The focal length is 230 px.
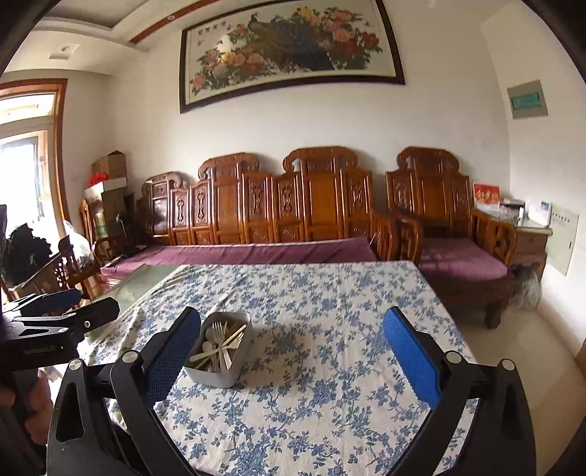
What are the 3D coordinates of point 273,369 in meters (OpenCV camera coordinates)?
(-0.039, 0.264, 0.436)

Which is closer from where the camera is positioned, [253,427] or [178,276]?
[253,427]

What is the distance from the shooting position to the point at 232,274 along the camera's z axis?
0.905 metres

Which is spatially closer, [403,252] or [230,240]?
[403,252]

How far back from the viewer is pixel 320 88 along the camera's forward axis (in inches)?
51.76

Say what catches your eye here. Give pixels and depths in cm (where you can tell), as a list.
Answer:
- matching armchair (451,227): 131.7 cm
- framed painting (289,48)
- grey metal tin (220,377): 37.0 cm
- blue-flowered cloth (330,311): 61.9 cm

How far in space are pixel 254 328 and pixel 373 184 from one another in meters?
1.257

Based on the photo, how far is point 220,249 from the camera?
1.529 metres

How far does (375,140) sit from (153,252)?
1916 millimetres

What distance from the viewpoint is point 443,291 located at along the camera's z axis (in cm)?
88.1

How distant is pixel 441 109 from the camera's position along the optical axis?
117.1cm

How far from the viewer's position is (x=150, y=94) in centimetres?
148.3

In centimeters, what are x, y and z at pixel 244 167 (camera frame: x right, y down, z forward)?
(-34.5, -58.3, 156.4)

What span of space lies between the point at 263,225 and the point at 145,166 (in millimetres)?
1369

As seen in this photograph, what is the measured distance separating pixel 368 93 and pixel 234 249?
1.464 m

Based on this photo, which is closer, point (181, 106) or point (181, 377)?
point (181, 377)

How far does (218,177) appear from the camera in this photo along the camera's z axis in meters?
1.614

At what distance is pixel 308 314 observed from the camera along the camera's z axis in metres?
0.615
